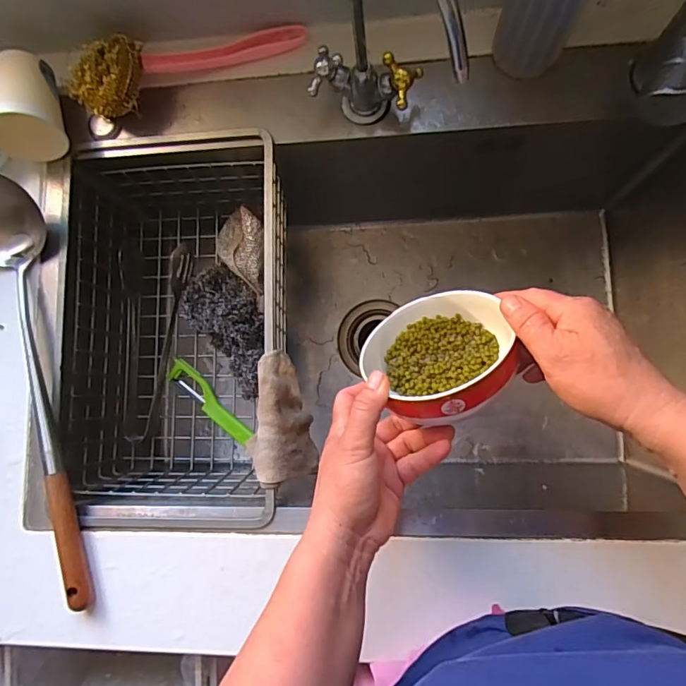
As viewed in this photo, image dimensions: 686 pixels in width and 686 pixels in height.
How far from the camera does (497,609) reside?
0.380m

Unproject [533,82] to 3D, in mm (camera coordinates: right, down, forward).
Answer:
(178, -244, 451)

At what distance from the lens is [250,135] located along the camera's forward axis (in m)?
0.480

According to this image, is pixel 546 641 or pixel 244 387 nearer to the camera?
pixel 546 641

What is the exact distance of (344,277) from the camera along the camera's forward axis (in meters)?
0.668

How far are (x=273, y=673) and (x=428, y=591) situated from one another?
16.8cm

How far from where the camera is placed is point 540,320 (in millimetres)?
317

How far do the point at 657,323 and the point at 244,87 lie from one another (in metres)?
0.508

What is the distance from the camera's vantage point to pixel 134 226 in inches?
23.76

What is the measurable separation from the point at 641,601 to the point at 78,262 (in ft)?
2.033

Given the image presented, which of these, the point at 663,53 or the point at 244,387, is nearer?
the point at 663,53

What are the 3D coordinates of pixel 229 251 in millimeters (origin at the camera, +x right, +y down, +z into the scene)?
(-131, -105, 554)

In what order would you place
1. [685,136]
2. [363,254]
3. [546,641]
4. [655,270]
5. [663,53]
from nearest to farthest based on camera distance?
[546,641] → [663,53] → [685,136] → [655,270] → [363,254]

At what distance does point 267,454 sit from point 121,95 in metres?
0.369

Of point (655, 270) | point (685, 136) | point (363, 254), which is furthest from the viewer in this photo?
point (363, 254)

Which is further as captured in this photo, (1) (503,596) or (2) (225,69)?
(2) (225,69)

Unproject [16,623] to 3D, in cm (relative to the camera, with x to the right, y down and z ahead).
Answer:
(-31.2, 26.8, 45.9)

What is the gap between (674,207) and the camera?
0.489 metres

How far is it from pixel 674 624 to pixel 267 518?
0.347 m

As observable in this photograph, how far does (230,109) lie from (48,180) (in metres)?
0.205

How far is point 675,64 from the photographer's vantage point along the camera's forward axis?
37.5 centimetres

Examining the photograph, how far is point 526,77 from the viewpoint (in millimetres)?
447

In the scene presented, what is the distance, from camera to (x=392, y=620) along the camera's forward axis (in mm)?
406
